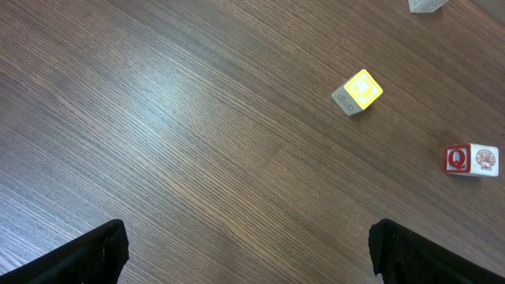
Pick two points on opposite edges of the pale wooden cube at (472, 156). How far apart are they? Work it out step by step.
Physical size ≈ 3.1 cm
Opposite edges: (471, 175), (473, 144)
Size in pixels = √((473 - 471)² + (175 - 144)²) = 31 px
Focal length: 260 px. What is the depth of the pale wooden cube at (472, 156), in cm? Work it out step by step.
Distance from the camera = focal length × physical size / size in pixels = 260 × 3.1 / 31 = 26.0 cm
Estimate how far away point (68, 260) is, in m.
0.066
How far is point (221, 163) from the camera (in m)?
0.251
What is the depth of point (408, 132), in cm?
27.7
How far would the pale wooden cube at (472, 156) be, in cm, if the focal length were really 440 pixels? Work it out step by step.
Distance from the camera = focal length × physical size / size in pixels = 440 × 3.1 / 31 = 44.0 cm
